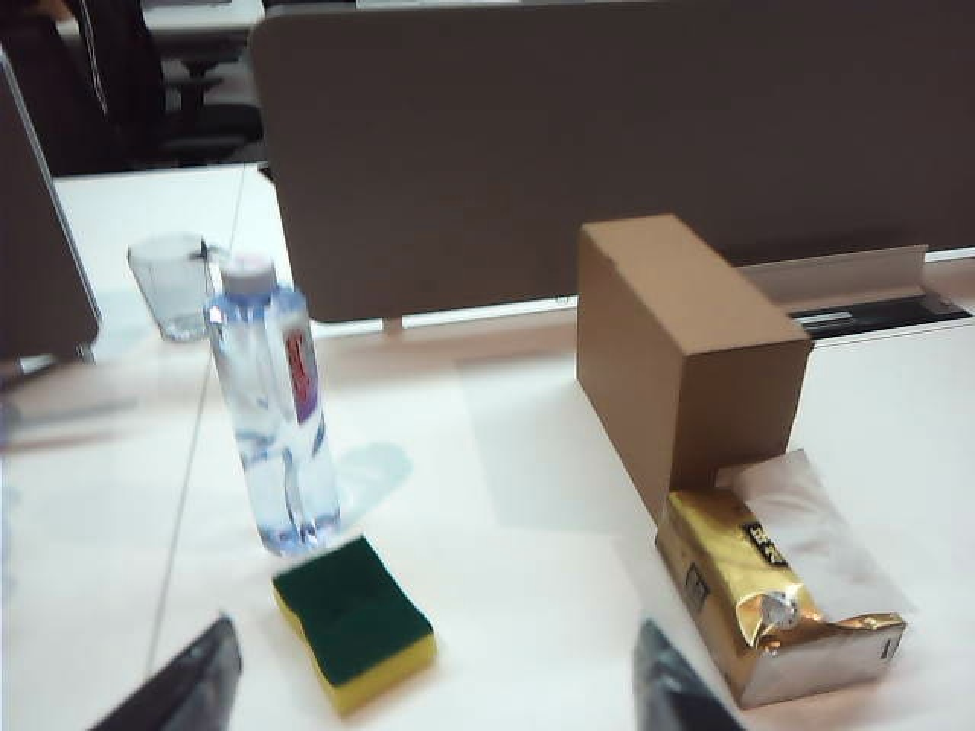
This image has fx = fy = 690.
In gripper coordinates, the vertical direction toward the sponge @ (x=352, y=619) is down.
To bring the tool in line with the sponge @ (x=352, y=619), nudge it left.
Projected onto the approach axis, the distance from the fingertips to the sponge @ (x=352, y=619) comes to 10 in.
